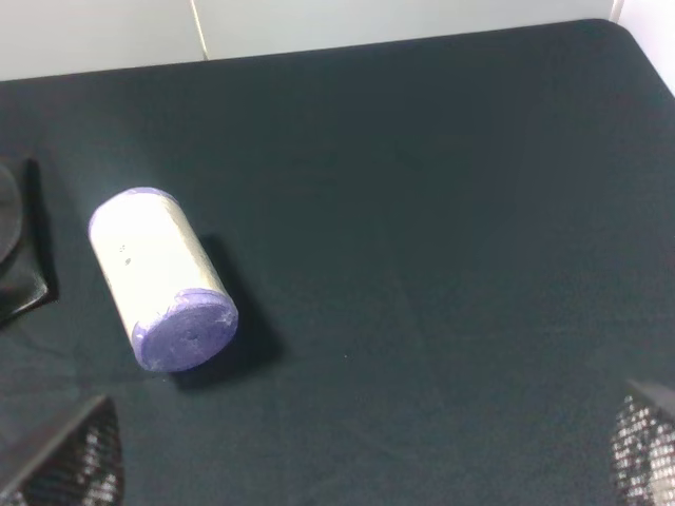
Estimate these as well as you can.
width check, the canister at pixel (159, 278) vs 10 centimetres: is it wider
no
From end to end, how long is the canister at pixel (159, 278), in centimetres? Round it.
13
Camera-to-canister at pixel (159, 278) range, in centimetres? Round it.
39
